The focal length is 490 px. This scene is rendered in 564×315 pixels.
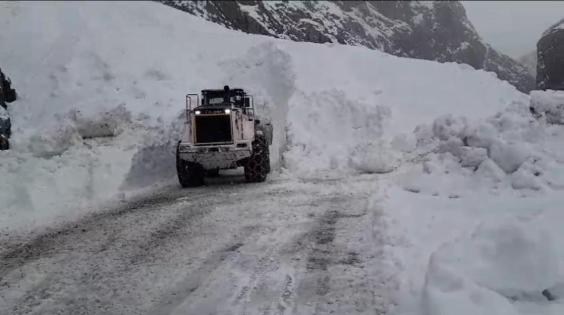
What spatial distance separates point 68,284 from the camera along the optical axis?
509 centimetres

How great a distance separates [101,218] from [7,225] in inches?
55.4

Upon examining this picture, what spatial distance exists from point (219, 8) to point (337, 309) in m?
14.0

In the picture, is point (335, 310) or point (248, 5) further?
point (248, 5)

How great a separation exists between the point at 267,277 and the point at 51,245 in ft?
10.8

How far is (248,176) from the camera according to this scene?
35.7 ft

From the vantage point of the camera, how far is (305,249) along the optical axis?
19.2ft

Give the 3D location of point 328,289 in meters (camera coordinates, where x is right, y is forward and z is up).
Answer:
(0.44, 4.68, -1.27)

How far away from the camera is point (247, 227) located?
691 centimetres

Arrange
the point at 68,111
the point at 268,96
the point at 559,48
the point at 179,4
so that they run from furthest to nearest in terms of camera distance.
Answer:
the point at 179,4
the point at 268,96
the point at 68,111
the point at 559,48

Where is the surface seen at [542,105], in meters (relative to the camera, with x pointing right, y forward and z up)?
(4.63, 8.67, 0.92)

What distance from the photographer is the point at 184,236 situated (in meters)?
6.63

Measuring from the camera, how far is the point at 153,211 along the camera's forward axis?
27.1ft

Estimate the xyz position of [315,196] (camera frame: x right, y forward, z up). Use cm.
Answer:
(61, 889, -70)

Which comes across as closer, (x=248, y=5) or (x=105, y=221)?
(x=105, y=221)

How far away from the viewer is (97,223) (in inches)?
302

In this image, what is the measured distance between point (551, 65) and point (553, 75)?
170 mm

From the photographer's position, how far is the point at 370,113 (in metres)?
14.9

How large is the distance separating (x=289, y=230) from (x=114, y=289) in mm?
2522

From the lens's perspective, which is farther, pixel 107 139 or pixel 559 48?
pixel 107 139

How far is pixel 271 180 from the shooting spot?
438 inches

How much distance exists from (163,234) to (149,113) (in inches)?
316

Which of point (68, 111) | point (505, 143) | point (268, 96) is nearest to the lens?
point (505, 143)
